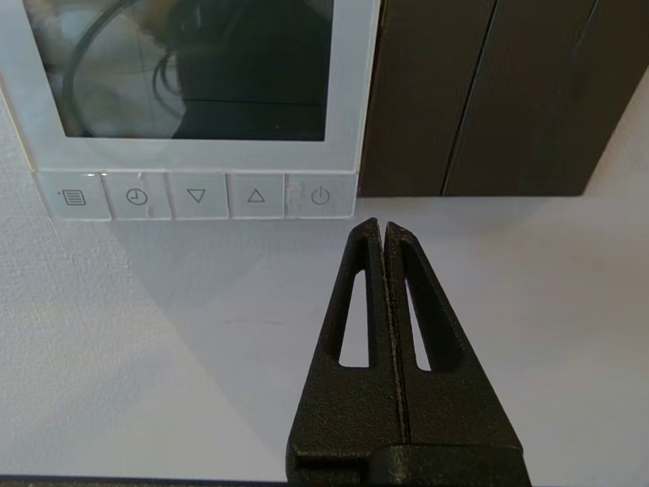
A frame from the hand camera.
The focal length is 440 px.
Input: i need the depth for point <209, 308>
[centimeters]
Output: 16.9 centimeters.
Input: i need the depth for the dark grey three-rocker switch plate located at <487, 95>
[centimeters]
Output: 12.3 centimeters.
Input: i need the depth for point <137, 296>
[centimeters]
Output: 16.2 centimeters.
Input: i need the depth for point <174, 137>
[centimeters]
Output: 11.2 centimeters.
Input: i need the depth for point <38, 93>
[centimeters]
Output: 10.2 centimeters.
Input: i need the depth for point <589, 151>
[centimeters]
Output: 13.9 centimeters.
Input: Point <156, 155> is how far from the camera, in centimeters?
Output: 11.5 centimeters.
Input: Could you tell me how far apart the dark grey three-rocker switch plate located at <487, 95> and point <38, 93> really are, in centimeters?
Output: 11.3 centimeters.
